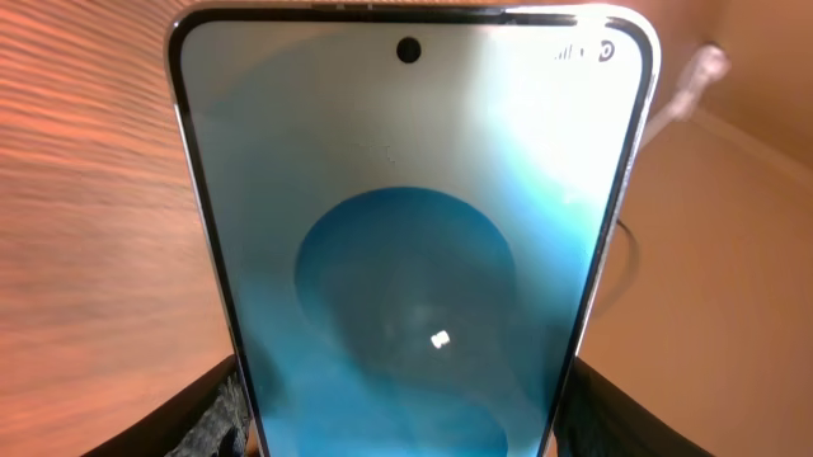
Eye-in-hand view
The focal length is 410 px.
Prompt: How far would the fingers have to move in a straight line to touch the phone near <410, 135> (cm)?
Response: 5.8

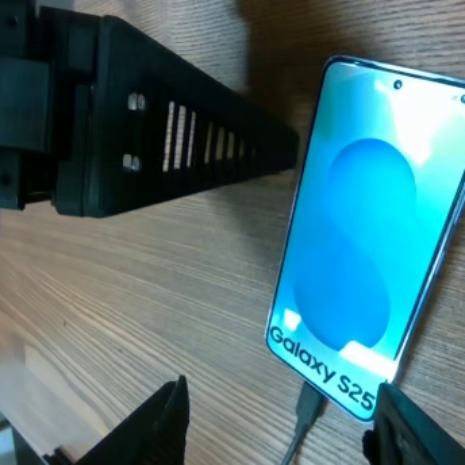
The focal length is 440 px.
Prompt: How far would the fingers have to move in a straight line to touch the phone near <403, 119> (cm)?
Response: 11.1

